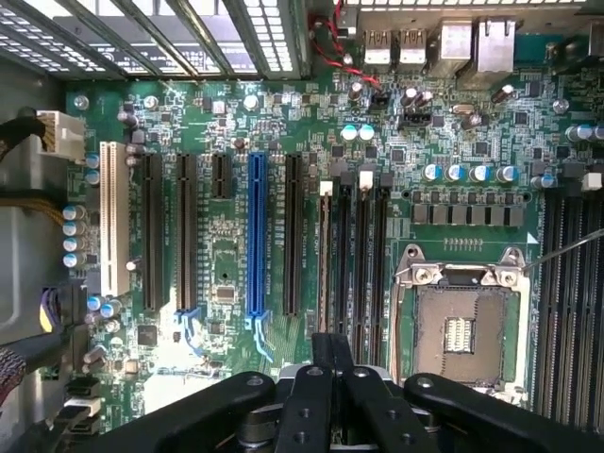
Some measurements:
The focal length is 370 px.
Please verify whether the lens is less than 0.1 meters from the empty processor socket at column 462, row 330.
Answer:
No
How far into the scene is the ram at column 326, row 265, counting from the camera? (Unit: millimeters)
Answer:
210 millimeters
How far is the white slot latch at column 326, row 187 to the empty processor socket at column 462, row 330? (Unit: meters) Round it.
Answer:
0.11 meters
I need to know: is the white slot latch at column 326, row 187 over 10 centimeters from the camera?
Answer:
Yes
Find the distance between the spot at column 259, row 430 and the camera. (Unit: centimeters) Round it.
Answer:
10 centimeters
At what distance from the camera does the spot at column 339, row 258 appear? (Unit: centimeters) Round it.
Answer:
21 centimeters
